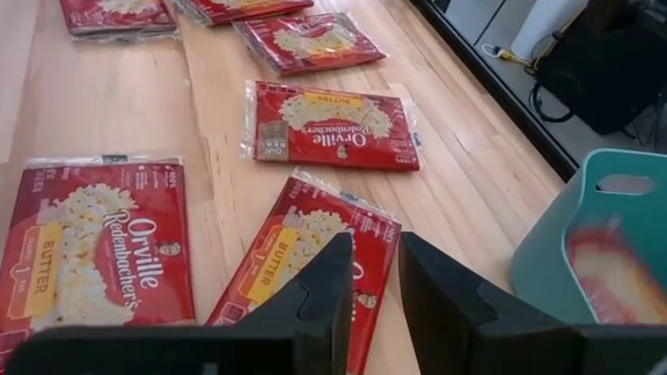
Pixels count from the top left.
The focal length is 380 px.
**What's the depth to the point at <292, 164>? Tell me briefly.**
About 0.345 meters from the camera.

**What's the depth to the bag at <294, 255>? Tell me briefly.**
About 0.274 meters from the camera.

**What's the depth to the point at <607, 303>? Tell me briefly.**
About 0.295 meters from the camera.

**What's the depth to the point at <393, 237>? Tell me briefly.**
About 0.305 meters from the camera.

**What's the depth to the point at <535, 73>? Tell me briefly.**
About 2.376 meters from the camera.

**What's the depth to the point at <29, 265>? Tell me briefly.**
About 0.228 meters from the camera.

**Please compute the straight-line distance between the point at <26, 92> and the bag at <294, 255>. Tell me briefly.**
Roughly 0.276 meters.

